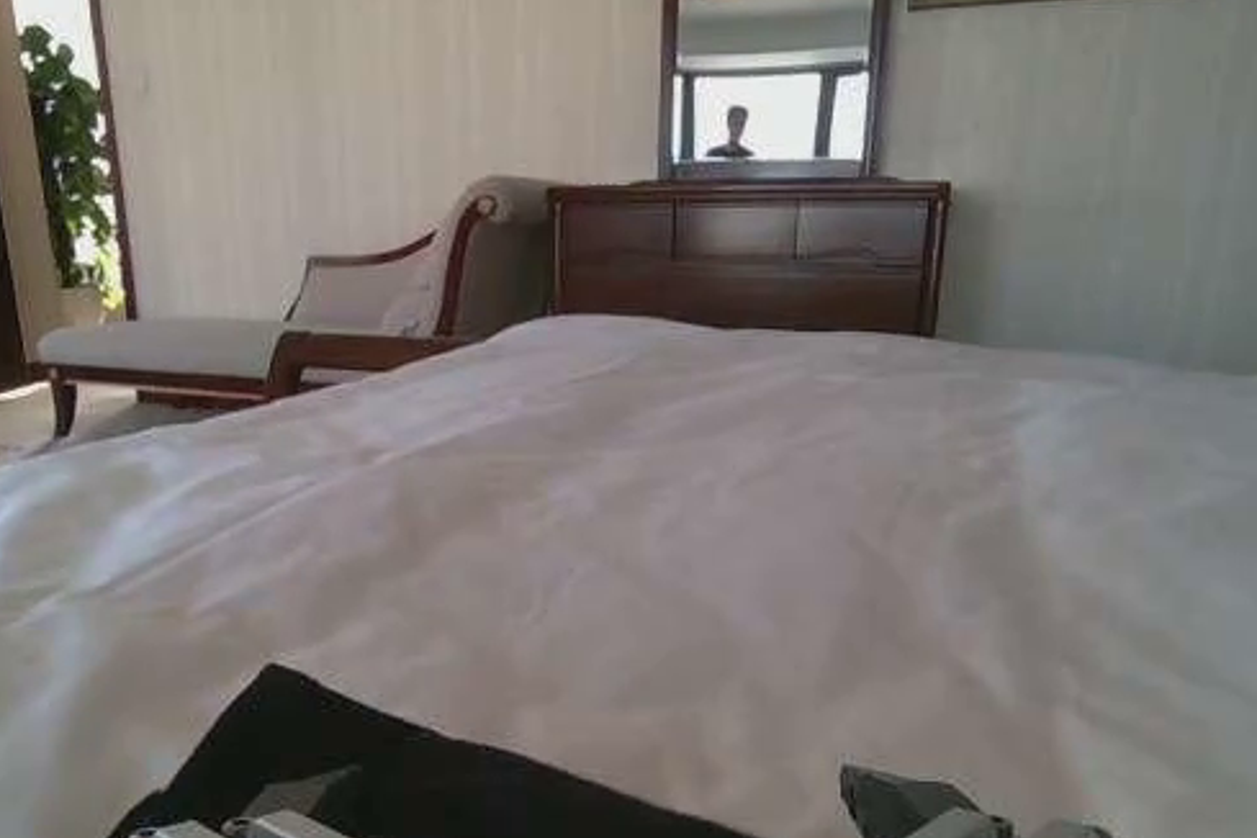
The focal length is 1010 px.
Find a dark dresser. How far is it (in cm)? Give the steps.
Position in the image: (811, 253)
Endpoints: (557, 244), (942, 258)
Apparent size = √((942 − 557)² + (258 − 244)²) = 385 px
Actual size ≈ 111.4 cm
Distance = focal length × actual size ÷ apparent size = 1010 × 111.4 ÷ 385 = 292.2 cm
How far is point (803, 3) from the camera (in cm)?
303.9
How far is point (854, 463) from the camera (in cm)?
66.4
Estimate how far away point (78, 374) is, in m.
3.550
